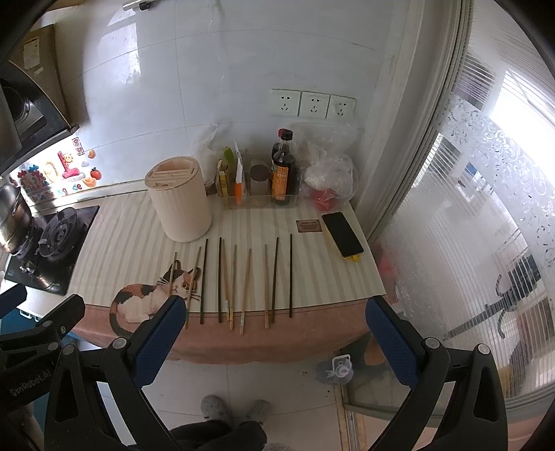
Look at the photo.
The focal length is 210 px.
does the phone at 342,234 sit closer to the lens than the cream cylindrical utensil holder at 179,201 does no
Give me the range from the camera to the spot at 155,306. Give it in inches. approximately 18.0 inches
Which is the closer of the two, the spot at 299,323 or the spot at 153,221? the spot at 299,323
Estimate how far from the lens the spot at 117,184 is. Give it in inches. approximately 26.0 inches
